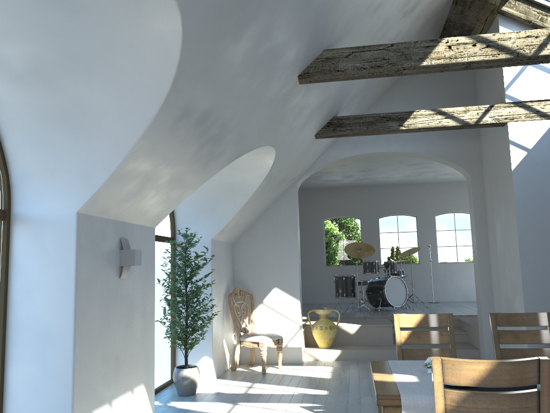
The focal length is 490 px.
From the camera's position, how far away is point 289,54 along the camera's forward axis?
3905mm

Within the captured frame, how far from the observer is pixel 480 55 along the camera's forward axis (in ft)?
13.6

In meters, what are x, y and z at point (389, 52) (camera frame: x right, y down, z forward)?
(1.00, -1.34, 4.27)

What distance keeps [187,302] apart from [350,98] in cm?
323

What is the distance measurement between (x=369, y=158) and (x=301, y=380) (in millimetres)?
4657

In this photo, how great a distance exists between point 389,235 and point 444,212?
1.45 m

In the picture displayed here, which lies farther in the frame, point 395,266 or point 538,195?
point 395,266

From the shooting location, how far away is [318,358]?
7441 millimetres

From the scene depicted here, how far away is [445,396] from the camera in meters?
2.06

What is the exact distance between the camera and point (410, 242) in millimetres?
12285

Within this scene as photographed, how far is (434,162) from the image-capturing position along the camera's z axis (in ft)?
32.2

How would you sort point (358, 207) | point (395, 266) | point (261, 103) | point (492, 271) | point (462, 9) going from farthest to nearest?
1. point (358, 207)
2. point (395, 266)
3. point (492, 271)
4. point (462, 9)
5. point (261, 103)

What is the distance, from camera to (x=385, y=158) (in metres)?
9.41

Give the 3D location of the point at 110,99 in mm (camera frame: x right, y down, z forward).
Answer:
(-1040, -673, 3089)

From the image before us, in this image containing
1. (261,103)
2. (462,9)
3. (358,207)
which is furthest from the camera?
(358,207)

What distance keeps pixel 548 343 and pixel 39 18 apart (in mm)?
4089

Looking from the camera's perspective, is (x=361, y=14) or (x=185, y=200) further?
(x=185, y=200)

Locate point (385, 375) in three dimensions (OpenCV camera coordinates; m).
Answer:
(0.67, 1.02, 2.96)

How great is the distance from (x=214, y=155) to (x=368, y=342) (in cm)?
478

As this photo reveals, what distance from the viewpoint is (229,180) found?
6192 millimetres

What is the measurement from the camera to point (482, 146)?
7.08m

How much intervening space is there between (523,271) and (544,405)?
4.14 metres

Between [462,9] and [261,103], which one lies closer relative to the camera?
[261,103]
